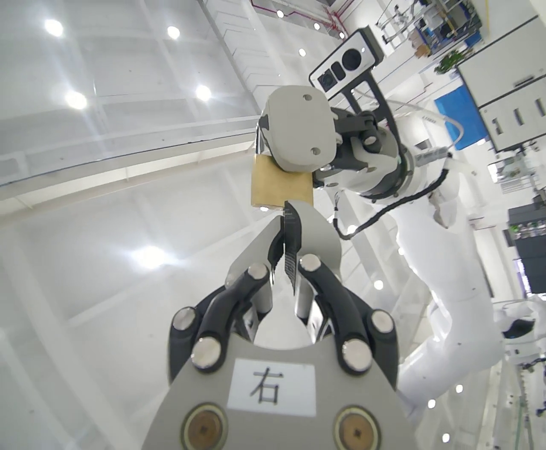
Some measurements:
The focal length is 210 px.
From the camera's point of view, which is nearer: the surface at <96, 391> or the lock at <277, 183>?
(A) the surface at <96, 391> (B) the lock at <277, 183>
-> B
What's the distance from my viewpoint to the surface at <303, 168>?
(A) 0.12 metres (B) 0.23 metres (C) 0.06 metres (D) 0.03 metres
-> A
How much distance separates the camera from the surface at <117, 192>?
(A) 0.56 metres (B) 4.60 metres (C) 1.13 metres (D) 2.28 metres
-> D
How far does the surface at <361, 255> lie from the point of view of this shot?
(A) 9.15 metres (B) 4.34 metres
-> B
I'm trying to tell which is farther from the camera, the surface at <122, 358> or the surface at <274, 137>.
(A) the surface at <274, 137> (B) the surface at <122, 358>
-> B
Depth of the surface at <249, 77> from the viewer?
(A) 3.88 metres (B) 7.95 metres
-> A
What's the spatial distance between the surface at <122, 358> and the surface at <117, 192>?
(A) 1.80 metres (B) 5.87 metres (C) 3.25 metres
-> A
